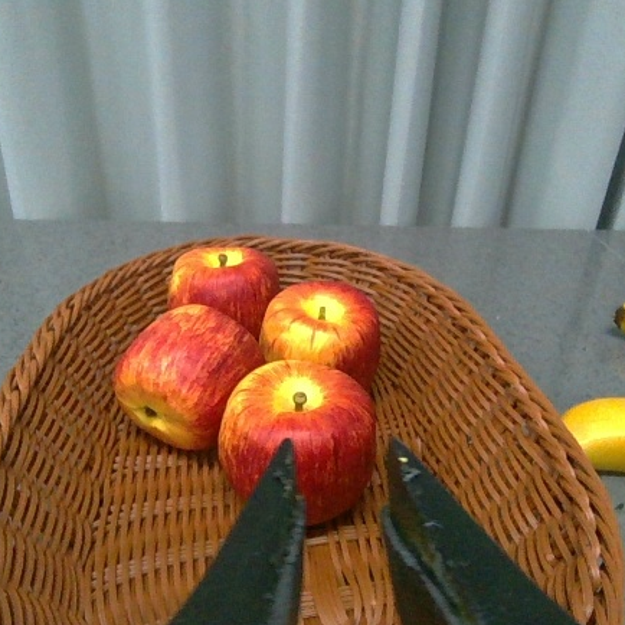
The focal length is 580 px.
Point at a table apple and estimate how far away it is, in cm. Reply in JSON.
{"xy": [180, 367], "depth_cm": 26.5}
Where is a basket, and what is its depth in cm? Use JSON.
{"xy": [78, 532], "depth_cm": 24.5}
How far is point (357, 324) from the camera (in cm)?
28.8
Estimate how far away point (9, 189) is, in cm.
63.6
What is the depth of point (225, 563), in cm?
6.5
